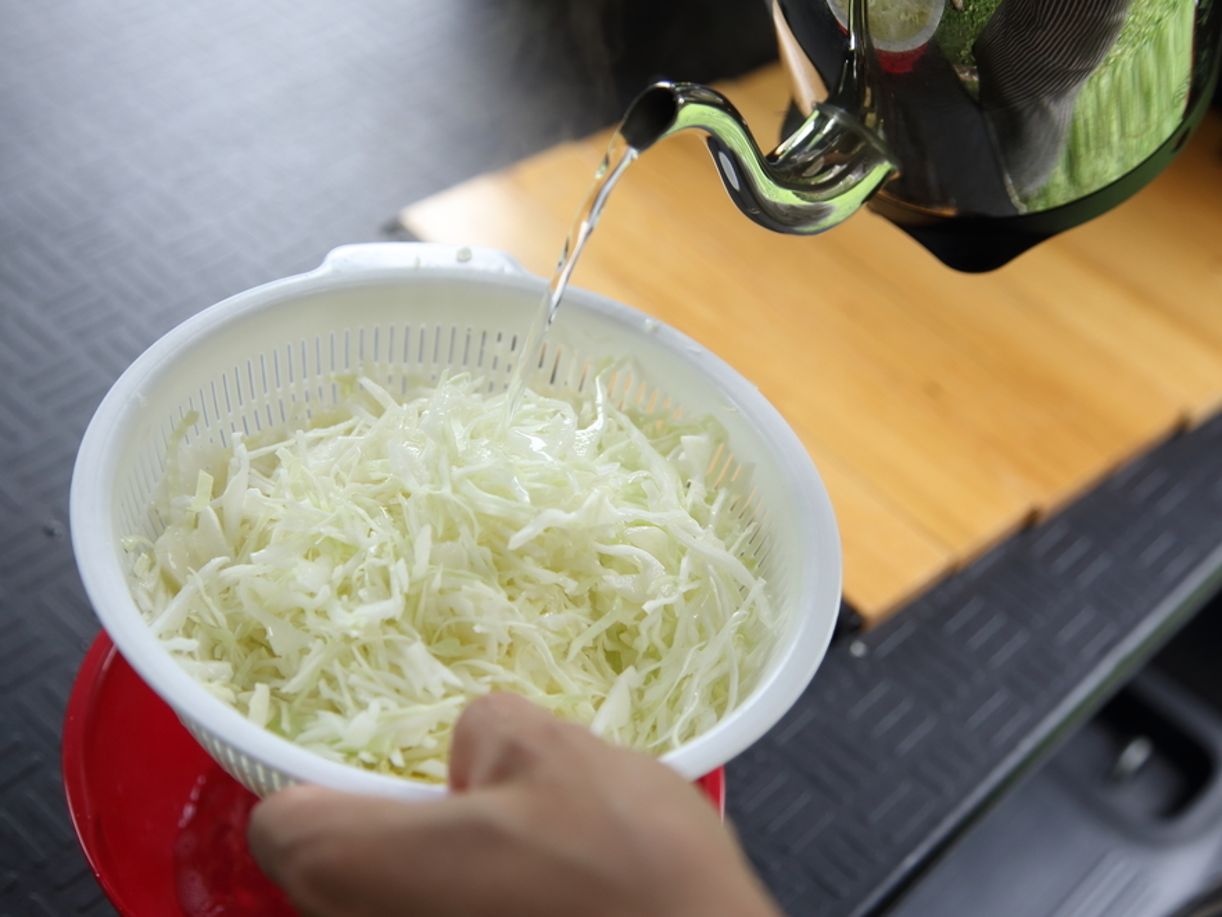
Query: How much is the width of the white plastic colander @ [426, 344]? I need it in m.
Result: approximately 0.229 m
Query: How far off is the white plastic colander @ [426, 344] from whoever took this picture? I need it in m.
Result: approximately 0.553 m
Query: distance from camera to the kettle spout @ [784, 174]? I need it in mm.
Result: approximately 488 mm
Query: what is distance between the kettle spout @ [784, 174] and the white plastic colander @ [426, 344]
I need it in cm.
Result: approximately 13.6 cm
